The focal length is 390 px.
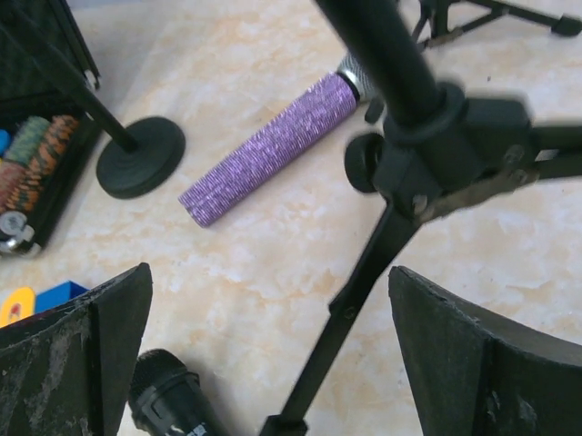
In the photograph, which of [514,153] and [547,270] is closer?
[514,153]

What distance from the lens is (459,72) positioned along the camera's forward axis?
0.37 m

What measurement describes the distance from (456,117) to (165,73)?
1.654 feet

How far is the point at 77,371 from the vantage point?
0.09m

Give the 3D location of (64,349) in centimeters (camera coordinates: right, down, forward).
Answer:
(-5.0, 2.9, 8.5)

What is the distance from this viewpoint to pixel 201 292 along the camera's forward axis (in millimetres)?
333

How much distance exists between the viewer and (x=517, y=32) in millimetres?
376

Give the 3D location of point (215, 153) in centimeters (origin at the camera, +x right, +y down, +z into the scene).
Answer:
(-8.1, -6.9, 41.7)

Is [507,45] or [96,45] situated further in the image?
[96,45]

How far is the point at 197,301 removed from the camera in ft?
1.08

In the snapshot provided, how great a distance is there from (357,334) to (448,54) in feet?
0.95

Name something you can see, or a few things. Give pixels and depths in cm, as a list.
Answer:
- round-base stand (140, 154): 42.4 cm
- purple mic (276, 145): 35.3 cm

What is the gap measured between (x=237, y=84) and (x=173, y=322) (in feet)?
0.94

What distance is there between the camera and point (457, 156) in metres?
0.11

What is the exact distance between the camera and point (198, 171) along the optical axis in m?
0.41

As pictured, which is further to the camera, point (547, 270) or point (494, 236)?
point (494, 236)

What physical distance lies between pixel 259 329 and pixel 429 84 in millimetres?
238

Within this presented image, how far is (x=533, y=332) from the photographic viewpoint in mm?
89
